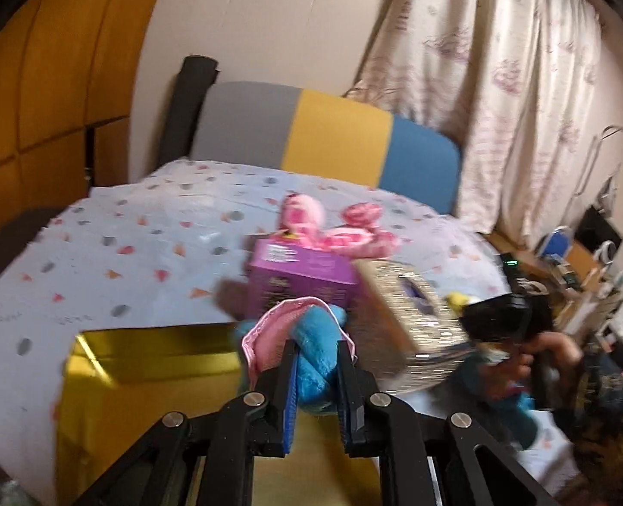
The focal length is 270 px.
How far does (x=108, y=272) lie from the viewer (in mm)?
342

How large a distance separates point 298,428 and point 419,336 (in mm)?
160

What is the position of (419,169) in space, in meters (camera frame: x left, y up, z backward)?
(-0.445, 0.357, -1.004)

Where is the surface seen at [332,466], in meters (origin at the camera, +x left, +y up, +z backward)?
(-0.020, -0.210, -0.199)

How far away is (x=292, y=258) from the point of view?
309 millimetres

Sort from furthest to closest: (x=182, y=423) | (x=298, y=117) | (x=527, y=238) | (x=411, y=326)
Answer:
1. (x=527, y=238)
2. (x=298, y=117)
3. (x=411, y=326)
4. (x=182, y=423)

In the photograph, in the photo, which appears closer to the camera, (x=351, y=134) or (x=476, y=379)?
(x=476, y=379)

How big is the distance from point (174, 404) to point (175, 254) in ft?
0.870

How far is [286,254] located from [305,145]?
756 mm

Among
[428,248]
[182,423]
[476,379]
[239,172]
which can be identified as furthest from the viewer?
[239,172]

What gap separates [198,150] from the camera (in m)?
0.930

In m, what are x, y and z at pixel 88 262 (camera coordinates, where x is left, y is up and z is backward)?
(0.393, -0.004, -0.344)

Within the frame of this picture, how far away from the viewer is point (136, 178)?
1213 millimetres

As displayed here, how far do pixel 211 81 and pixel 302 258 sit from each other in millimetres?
1067

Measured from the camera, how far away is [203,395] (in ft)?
0.776

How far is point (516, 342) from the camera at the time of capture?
9.31 inches

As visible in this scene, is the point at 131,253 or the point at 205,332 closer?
the point at 205,332

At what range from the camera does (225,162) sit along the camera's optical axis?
94.7 centimetres

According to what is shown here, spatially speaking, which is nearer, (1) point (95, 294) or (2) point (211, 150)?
(1) point (95, 294)

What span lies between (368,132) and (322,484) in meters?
1.061

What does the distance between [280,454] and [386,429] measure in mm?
32

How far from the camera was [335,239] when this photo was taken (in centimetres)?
43.0

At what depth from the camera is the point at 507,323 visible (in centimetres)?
24.0
